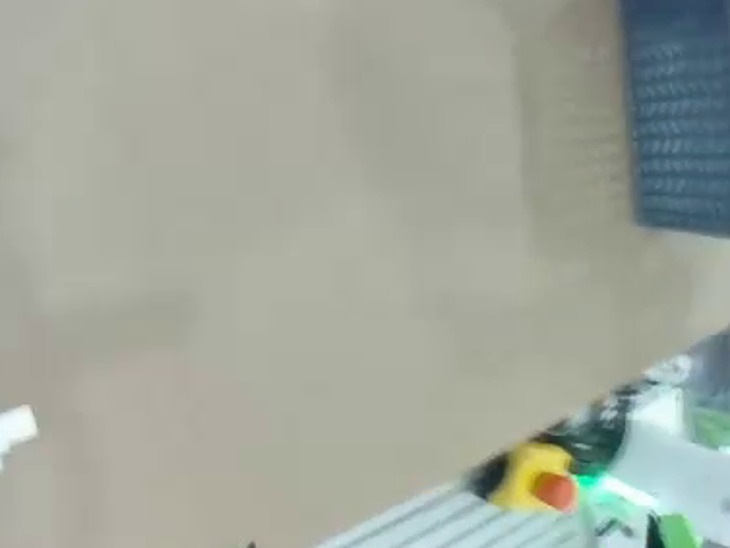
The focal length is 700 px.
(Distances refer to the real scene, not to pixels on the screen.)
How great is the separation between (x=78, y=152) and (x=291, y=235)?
147 mm

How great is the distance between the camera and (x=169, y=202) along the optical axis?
40.9 centimetres

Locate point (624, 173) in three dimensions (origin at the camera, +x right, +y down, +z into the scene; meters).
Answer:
(0.243, -0.100, 0.628)

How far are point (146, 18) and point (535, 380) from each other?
423 mm

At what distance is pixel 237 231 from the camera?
17.09 inches

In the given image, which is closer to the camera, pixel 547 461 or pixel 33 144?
pixel 33 144

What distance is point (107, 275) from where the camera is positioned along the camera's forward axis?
39.3 cm

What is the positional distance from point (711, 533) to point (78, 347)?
729 mm

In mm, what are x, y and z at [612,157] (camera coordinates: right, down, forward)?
(227, -112, 617)

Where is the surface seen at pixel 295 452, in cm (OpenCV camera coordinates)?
(-4.9, 12.1, 46.9)

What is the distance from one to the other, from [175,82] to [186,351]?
6.44 inches

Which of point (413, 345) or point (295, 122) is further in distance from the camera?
point (413, 345)

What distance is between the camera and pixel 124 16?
1.255 feet

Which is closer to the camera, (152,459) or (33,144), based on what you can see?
(33,144)

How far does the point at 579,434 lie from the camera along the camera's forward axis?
0.818 meters

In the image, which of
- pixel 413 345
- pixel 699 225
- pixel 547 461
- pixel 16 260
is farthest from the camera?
pixel 547 461

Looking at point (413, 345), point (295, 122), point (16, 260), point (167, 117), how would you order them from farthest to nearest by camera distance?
point (413, 345) → point (295, 122) → point (167, 117) → point (16, 260)

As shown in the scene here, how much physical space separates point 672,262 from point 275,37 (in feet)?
1.563

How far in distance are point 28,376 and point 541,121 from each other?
0.433 meters

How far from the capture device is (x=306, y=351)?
469 millimetres

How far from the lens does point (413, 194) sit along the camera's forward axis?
1.649ft

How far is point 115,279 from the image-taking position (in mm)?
395

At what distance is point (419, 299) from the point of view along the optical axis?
1.687ft
